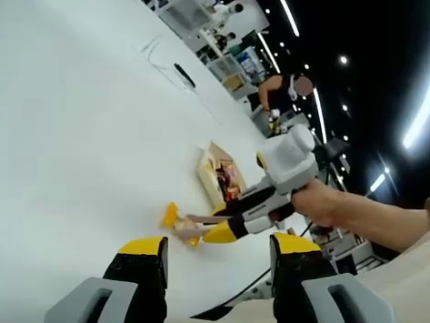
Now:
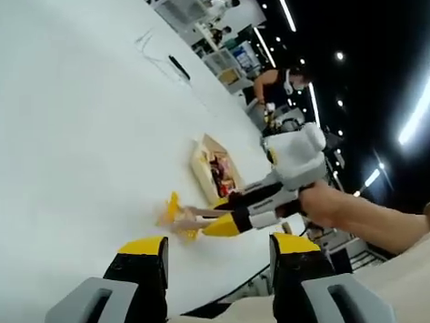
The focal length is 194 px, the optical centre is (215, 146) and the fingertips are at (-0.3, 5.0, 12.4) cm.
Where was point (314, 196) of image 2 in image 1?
[307, 199]
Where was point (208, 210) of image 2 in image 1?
[208, 217]
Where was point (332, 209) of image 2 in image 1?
[327, 209]
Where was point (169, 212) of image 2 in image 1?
[169, 220]
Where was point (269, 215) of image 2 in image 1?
[263, 220]
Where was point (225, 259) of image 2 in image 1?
[226, 265]
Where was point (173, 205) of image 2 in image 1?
[172, 214]
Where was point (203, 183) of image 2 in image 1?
[209, 190]
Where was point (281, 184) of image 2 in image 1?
[274, 188]
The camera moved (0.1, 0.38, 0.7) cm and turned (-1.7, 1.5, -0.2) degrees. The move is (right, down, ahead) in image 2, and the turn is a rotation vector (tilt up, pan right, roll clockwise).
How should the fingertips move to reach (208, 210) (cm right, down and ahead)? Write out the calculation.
Match in image 1: (208, 217)
Lens distortion: small
Without the rotation = (208, 217) rotated by (1.7, -1.5, 0.2) degrees = (203, 211)
Shift in x = 203 - 208 = -5 px, too small to triangulate
Depth by eye ≈ 27.9 cm
Right of the camera ≈ -1.1 cm
Down from the camera ≈ 9.6 cm
Offset = (right, down, depth) - fingertips = (-1.1, 9.6, 27.9) - (-0.3, 5.0, 12.4) = (-0.8, 4.6, 15.5) cm
Would the fingertips close on that exact spot? no
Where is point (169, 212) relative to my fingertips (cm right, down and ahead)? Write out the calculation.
Match in image 1: (169, 220)
Lens distortion: small
Without the rotation = (169, 220) rotated by (1.7, -1.5, 0.2) degrees = (164, 214)
Shift in x = 164 - 169 = -5 px, too small to triangulate
Depth by eye ≈ 24.8 cm
Right of the camera ≈ -6.3 cm
Down from the camera ≈ 8.9 cm
Offset = (right, down, depth) - fingertips = (-6.3, 8.9, 24.8) - (-0.3, 5.0, 12.4) = (-6.0, 3.9, 12.4) cm
Would the fingertips close on that exact spot? no
